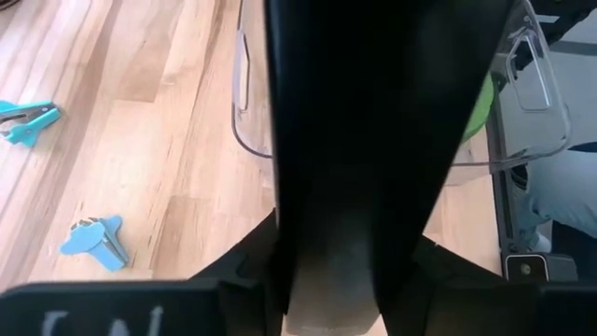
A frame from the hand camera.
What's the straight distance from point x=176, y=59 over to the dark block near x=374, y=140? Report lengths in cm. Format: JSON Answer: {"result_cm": 38.0}
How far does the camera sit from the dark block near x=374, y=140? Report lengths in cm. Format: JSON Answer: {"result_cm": 5.0}
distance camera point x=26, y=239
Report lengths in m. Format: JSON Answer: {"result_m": 0.292}
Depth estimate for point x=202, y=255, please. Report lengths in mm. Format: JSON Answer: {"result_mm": 292}
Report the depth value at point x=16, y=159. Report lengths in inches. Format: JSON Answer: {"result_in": 12.5}
